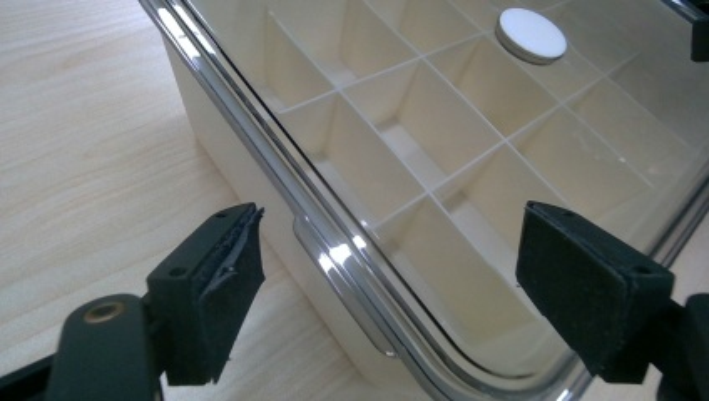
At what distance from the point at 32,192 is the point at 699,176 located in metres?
0.281

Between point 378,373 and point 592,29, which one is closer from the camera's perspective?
point 378,373

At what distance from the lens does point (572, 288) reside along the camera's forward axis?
0.248ft

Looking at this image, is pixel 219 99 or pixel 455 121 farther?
pixel 455 121

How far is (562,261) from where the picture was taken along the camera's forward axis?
0.079 meters

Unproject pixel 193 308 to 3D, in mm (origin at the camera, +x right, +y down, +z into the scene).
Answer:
(-28, 19, 63)

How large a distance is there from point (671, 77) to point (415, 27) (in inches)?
7.06

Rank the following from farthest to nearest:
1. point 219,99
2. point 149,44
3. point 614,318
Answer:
point 149,44 > point 219,99 > point 614,318

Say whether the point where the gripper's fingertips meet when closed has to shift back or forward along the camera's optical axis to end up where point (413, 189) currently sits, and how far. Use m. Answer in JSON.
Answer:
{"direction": "forward", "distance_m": 0.043}

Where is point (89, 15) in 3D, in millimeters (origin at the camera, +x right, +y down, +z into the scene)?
(-158, -111, 215)

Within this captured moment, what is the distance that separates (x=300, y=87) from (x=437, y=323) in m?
0.143

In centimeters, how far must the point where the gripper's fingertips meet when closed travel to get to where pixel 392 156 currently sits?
5.3

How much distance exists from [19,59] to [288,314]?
195mm

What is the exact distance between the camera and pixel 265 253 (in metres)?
0.172

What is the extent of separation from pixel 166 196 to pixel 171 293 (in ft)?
0.418

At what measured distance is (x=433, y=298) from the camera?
0.579 feet

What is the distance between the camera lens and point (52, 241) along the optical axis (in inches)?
6.01

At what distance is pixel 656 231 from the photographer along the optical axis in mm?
120

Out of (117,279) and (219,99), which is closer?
(219,99)

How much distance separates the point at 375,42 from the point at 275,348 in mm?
173

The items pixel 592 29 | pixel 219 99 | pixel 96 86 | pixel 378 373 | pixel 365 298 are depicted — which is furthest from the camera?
pixel 592 29

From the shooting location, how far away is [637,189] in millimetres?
194

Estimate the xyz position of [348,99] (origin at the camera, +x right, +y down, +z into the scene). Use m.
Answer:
(-0.003, -0.047, 0.167)

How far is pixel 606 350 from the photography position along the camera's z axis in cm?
6.6

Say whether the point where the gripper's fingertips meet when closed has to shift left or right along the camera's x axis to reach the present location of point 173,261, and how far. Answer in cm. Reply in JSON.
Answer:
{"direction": "left", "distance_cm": 4.4}

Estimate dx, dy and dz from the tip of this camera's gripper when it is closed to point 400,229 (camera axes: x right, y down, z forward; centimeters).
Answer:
(1.2, 0.6, 5.7)

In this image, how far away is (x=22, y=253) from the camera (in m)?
0.148
